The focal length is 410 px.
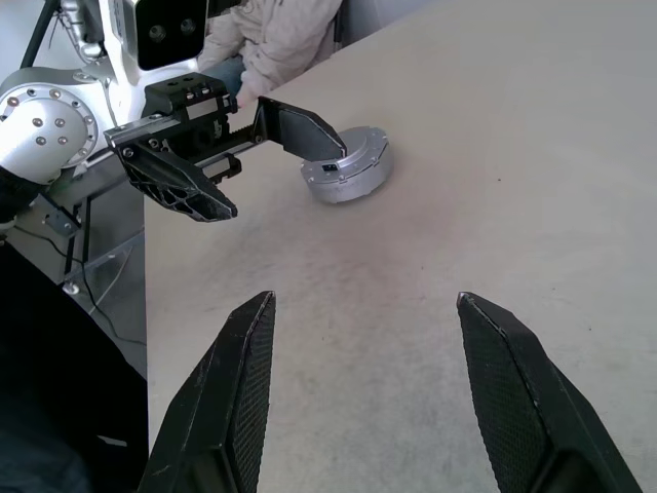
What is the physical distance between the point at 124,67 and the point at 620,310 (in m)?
0.306

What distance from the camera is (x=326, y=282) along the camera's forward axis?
0.325 meters

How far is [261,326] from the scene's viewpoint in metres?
0.088

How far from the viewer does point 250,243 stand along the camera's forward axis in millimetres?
404

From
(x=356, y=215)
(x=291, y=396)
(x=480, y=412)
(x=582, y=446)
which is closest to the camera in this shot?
(x=582, y=446)

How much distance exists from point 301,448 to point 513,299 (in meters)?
0.156

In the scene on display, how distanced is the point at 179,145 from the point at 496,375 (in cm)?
19.8

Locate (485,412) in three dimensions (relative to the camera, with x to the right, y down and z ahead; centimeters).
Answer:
(3.5, 3.6, 8.7)

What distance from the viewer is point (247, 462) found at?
0.072m

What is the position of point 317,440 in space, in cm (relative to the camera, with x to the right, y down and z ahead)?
(-0.3, 10.9, 22.7)

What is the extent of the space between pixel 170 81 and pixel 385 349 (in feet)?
0.674

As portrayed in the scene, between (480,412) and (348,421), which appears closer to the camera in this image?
(480,412)

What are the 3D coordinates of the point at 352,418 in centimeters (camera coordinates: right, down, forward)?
(1.7, 9.7, 22.9)

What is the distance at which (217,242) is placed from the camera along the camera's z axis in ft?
1.405

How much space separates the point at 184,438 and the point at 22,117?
27.0 centimetres

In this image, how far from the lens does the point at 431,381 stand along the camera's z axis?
0.229m

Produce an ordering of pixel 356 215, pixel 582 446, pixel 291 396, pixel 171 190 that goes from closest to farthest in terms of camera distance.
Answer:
pixel 582 446 < pixel 171 190 < pixel 291 396 < pixel 356 215

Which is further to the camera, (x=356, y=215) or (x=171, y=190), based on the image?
(x=356, y=215)

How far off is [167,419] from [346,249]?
28.3cm

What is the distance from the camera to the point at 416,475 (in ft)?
0.640

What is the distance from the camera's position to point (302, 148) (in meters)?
0.243

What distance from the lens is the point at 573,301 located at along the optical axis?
236 millimetres

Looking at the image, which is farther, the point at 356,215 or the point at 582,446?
the point at 356,215
